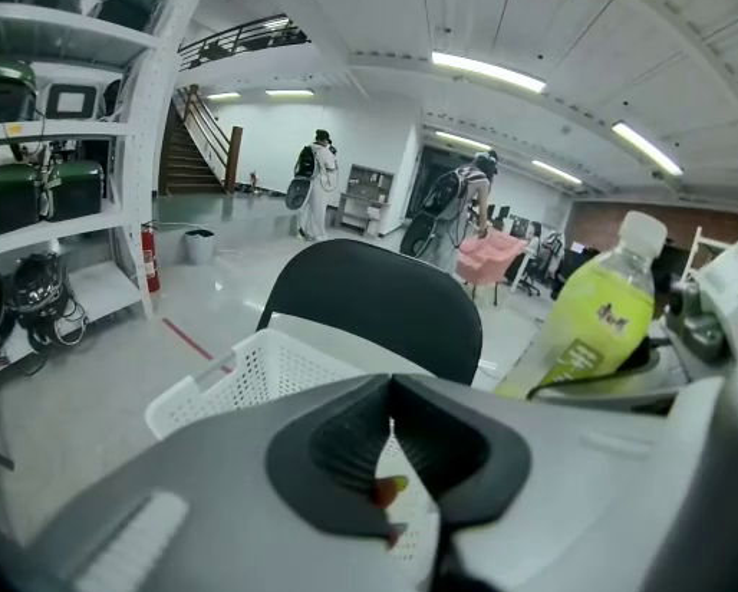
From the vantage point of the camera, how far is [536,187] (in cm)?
397.8

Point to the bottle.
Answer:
[593,315]

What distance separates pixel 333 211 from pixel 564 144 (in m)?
4.656

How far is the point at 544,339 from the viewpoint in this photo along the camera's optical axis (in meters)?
0.128

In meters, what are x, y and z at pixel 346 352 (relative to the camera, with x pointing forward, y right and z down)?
(0.438, -0.045, 0.115)

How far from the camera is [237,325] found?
4.033 feet

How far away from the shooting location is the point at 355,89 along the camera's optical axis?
314.9 centimetres

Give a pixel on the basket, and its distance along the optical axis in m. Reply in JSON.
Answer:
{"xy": [246, 381], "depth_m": 0.359}

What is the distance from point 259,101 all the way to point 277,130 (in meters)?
1.008

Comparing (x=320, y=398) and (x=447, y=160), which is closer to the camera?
(x=320, y=398)

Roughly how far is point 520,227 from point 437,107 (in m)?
2.913

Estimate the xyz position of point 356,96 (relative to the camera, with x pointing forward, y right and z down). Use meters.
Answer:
(3.206, -0.321, -3.863)

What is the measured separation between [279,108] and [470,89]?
3997 mm

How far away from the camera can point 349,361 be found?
0.439m

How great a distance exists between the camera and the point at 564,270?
5.940 ft

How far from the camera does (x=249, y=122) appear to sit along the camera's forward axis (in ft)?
12.581

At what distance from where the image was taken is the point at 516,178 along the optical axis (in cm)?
405.1

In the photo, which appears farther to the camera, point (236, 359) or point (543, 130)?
point (543, 130)

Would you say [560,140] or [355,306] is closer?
[355,306]
